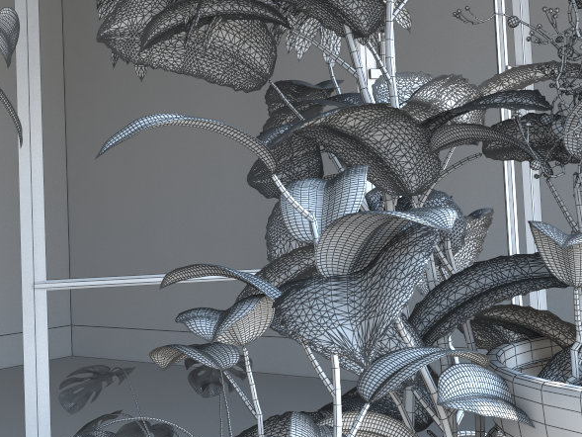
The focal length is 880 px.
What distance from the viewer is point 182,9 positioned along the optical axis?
135 cm

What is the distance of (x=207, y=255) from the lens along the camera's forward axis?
314 inches

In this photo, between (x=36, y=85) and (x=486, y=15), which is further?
(x=486, y=15)

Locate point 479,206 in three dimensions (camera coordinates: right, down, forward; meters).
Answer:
(1.37, -0.09, 6.45)

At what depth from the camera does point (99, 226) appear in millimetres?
8804

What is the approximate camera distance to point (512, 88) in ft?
5.19

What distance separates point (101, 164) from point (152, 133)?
776mm

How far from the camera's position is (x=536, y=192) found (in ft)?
8.83

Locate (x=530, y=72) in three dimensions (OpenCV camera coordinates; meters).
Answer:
(0.42, -0.25, 1.54)

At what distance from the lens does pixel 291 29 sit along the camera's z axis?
1.36 metres

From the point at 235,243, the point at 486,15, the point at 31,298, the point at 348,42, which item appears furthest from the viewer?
the point at 235,243

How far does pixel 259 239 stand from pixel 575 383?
6.62 metres

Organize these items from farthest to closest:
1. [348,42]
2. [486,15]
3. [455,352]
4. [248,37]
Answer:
[486,15]
[248,37]
[348,42]
[455,352]

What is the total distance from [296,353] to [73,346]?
111 inches

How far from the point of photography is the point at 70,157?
904cm

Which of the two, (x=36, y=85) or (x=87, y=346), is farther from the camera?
(x=87, y=346)

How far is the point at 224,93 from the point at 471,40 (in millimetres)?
2370

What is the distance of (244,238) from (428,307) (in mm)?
6550

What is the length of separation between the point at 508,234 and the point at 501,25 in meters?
0.64

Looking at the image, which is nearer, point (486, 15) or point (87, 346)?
point (486, 15)

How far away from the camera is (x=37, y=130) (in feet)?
6.13

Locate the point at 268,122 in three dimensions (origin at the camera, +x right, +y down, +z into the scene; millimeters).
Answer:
(-40, -170, 1540)

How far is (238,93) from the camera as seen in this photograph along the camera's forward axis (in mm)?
7727
